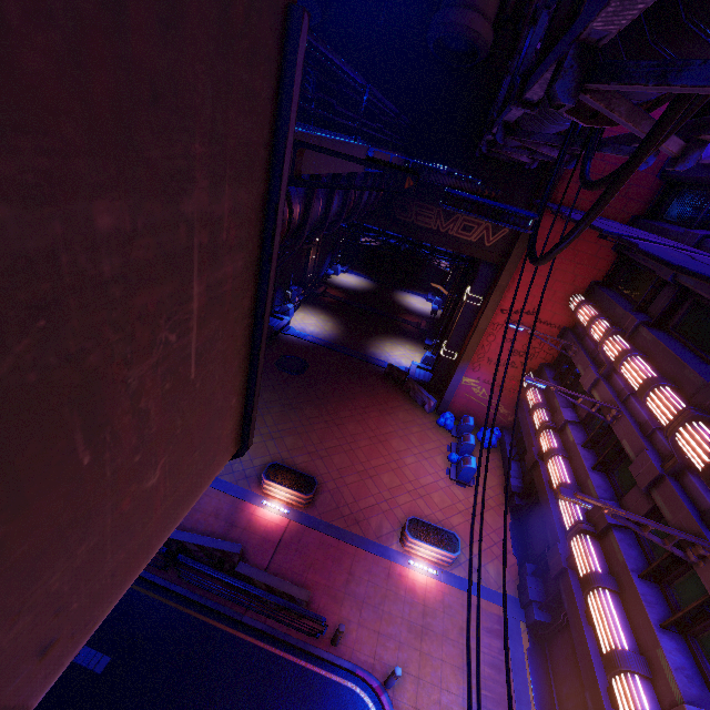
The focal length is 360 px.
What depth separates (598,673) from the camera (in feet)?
30.4

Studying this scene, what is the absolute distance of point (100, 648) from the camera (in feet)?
31.9

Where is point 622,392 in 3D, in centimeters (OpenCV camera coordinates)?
(930, 129, 1233)

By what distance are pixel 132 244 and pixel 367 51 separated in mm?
21117

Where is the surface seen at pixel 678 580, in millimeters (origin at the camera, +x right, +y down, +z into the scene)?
(7964, 5559, 8742)

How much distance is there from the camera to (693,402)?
9.05 meters

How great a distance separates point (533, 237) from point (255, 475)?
45.9 ft

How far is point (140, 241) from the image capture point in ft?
3.71

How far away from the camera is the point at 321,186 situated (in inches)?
117

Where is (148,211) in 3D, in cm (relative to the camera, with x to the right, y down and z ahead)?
(-65, -45, 112)

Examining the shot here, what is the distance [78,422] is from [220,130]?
113 centimetres

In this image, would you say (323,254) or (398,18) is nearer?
(398,18)

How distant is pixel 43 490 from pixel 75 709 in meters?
12.7

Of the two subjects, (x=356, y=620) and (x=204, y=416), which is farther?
(x=356, y=620)

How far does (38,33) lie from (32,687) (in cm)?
212

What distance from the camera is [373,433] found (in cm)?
1928

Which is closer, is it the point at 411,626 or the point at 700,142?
the point at 700,142

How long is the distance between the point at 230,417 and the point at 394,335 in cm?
2799

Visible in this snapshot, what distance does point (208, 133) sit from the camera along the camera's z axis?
126 centimetres

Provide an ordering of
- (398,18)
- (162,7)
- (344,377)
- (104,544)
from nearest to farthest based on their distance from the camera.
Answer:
(162,7) → (104,544) → (398,18) → (344,377)

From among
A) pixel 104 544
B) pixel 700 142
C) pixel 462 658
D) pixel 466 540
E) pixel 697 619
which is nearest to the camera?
pixel 104 544

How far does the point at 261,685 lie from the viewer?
390 inches

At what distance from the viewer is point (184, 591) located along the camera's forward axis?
11.1m
